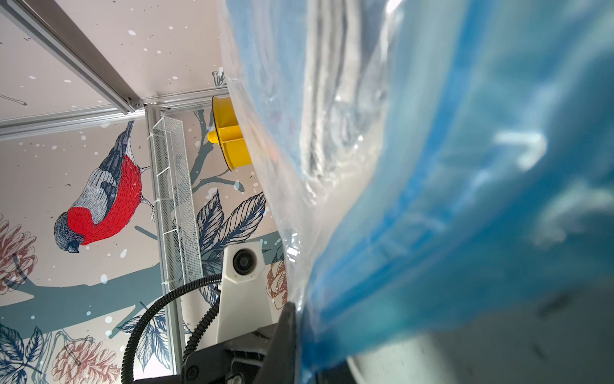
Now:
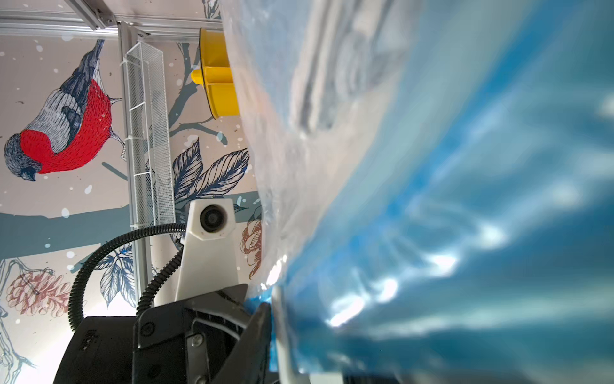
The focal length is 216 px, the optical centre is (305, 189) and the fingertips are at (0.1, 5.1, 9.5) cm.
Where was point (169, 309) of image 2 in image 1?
[210, 352]
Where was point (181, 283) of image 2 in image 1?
[220, 327]
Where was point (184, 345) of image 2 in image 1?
out of view
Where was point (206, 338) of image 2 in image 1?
[244, 378]
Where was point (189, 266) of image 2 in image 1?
[226, 309]
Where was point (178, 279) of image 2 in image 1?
[217, 323]
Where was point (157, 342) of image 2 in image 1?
out of view
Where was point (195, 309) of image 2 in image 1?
[233, 349]
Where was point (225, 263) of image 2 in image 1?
[258, 304]
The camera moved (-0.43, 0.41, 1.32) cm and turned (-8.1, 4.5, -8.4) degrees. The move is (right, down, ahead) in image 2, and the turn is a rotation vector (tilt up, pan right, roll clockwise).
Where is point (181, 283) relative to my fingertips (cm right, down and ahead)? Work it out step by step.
Match in image 1: (220, 327)
Lens distortion: small
With the camera's turn undone = (220, 327) rotated by (8.1, -4.5, 8.4) degrees = (190, 277)
Disparity in x = 190 - 181 = 9 px, too small to triangulate
Depth ≈ 17.8 cm
Right of the camera ≈ -10.2 cm
Down from the camera ≈ 7.2 cm
From the fingertips = (right, down, depth) - fingertips = (-10.2, 7.2, 17.8) - (0.1, 5.1, 9.5) = (-10.3, 2.1, 8.3) cm
Is that point where the fingertips would close? no
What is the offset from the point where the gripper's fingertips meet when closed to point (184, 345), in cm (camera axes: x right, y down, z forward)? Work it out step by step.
Match in image 1: out of view, so can't triangulate
Depth ≈ 14.7 cm
Right of the camera ≈ -8.3 cm
Down from the camera ≈ 9.9 cm
From the fingertips = (right, down, depth) - fingertips = (-8.3, 9.9, 14.7) - (0.1, 5.1, 9.5) = (-8.4, 4.8, 5.2) cm
Is that point where the fingertips would close? no
